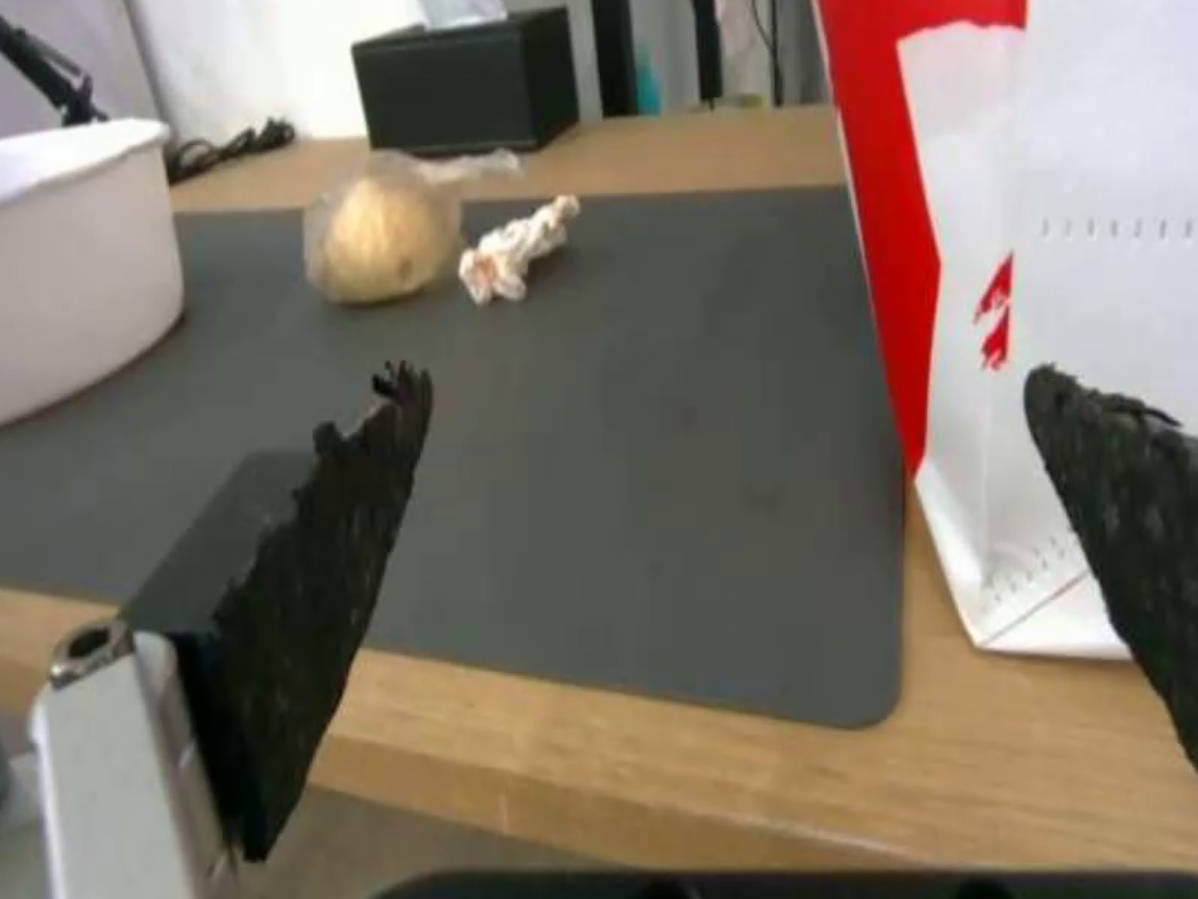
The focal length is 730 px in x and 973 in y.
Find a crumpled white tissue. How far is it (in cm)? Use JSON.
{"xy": [519, 247], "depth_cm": 44.0}
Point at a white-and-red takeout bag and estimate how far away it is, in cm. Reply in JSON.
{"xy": [1152, 157], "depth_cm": 16.1}
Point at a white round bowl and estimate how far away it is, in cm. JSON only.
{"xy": [44, 264], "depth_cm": 37.7}
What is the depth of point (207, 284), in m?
0.51
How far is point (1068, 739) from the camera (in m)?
0.19
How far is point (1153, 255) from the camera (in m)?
0.17
